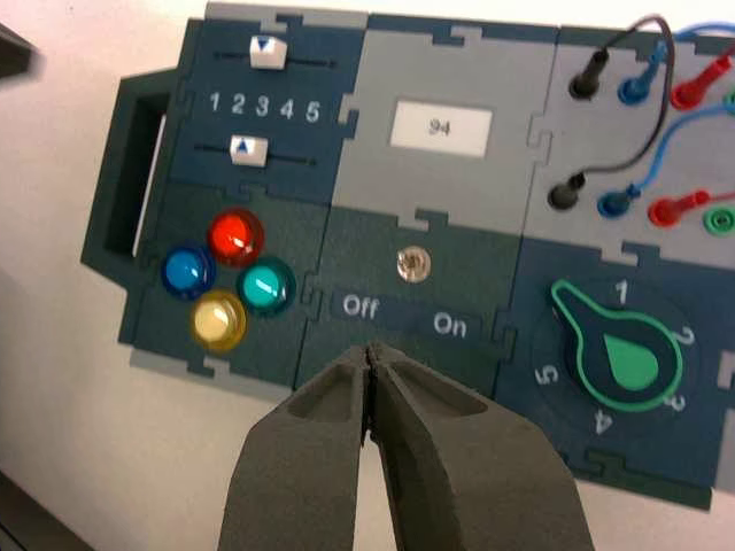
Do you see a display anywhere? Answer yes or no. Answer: yes
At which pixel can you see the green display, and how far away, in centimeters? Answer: not in this picture
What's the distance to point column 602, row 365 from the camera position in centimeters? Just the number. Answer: 20.9
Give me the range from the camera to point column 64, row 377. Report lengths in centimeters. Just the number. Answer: 35.8
